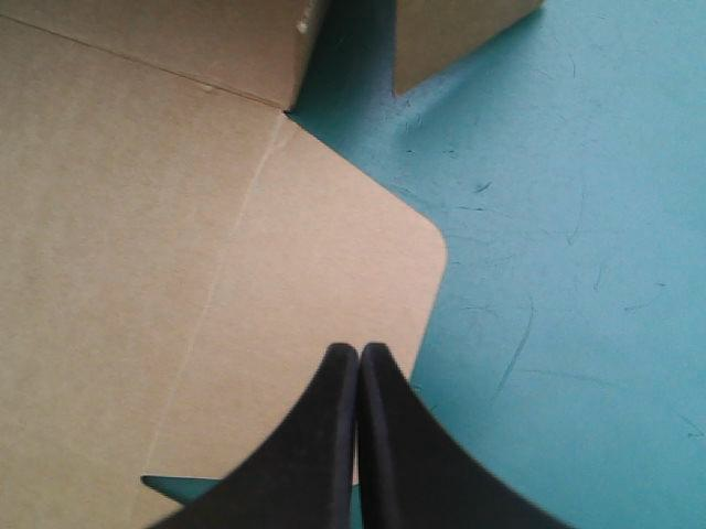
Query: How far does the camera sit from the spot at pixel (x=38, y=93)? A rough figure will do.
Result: 11 inches
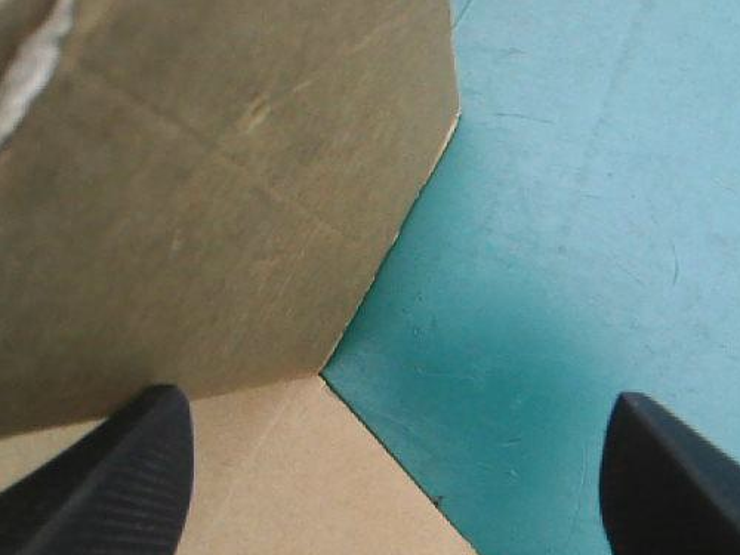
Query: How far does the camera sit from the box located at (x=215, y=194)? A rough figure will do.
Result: 4 inches
